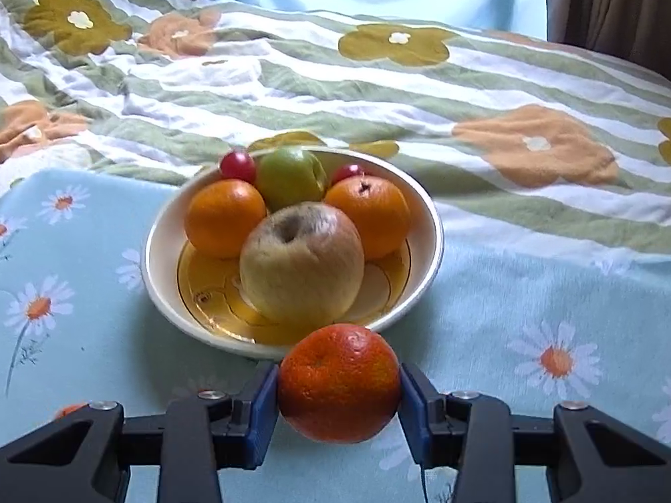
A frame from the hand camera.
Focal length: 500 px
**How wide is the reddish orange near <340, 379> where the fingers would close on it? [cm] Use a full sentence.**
The width of the reddish orange near <340, 379> is 3.2 cm.

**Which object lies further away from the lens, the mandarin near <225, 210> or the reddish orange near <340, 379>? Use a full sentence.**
Out of the mandarin near <225, 210> and the reddish orange near <340, 379>, the one further from the camera is the mandarin.

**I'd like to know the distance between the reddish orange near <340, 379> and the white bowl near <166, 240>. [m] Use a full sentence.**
Between the reddish orange near <340, 379> and the white bowl near <166, 240>, the distance is 0.254 m.

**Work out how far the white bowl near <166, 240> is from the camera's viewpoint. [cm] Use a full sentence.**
The camera is separated from the white bowl near <166, 240> by 34.3 cm.

